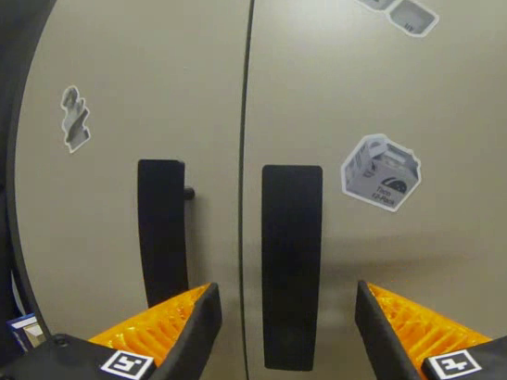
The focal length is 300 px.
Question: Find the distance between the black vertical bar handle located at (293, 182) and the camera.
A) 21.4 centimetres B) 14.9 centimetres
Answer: B

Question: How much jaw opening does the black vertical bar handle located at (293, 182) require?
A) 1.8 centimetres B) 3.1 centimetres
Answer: B

